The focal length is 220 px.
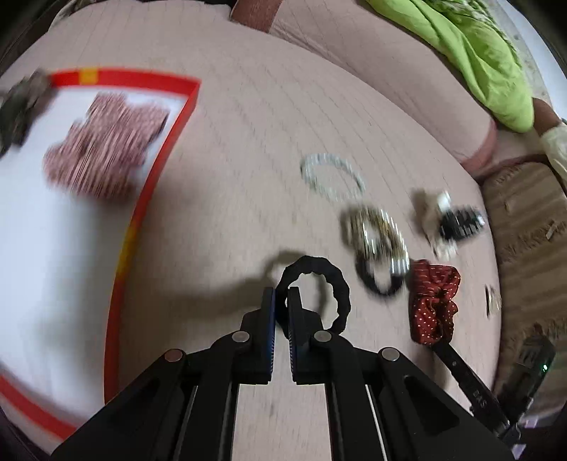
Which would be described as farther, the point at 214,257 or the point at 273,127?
the point at 273,127

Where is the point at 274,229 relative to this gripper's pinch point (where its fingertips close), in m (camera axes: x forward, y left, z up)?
(0.025, 0.005, 0.040)

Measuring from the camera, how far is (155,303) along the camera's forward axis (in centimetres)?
10.9

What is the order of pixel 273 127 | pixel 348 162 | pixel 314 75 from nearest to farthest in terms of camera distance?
1. pixel 273 127
2. pixel 348 162
3. pixel 314 75

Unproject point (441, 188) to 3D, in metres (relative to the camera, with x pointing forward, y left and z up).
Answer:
(0.307, -0.284, 0.086)

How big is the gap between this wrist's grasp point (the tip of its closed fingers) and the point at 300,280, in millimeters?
26

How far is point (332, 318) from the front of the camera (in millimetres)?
153

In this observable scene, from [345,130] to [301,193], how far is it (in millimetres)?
124

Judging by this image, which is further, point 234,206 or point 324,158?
point 324,158

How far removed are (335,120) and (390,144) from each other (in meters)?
0.10

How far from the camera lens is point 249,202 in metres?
0.15

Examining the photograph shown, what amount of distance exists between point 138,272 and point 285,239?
104 millimetres

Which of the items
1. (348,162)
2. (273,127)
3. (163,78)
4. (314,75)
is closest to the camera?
(163,78)

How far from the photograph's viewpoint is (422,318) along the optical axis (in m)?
0.18

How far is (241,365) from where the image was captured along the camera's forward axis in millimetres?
64

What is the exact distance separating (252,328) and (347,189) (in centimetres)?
16.0

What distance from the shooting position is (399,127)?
1.016 feet

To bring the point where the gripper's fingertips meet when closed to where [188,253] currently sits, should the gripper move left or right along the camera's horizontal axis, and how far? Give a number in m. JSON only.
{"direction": "left", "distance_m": 0.058}

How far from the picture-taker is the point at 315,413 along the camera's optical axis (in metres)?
0.12

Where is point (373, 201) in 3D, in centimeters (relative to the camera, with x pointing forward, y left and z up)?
(21.2, -9.6, 3.7)

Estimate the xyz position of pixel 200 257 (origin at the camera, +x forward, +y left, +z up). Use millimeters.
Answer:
(129, 51, -13)

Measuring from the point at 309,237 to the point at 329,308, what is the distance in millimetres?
56

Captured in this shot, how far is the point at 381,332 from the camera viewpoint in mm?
167

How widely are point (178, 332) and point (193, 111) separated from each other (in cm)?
17.5

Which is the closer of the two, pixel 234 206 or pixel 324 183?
pixel 234 206

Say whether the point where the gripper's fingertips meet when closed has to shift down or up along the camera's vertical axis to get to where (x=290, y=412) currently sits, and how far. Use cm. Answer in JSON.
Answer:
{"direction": "down", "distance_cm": 8.7}

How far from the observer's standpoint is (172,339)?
0.11 metres
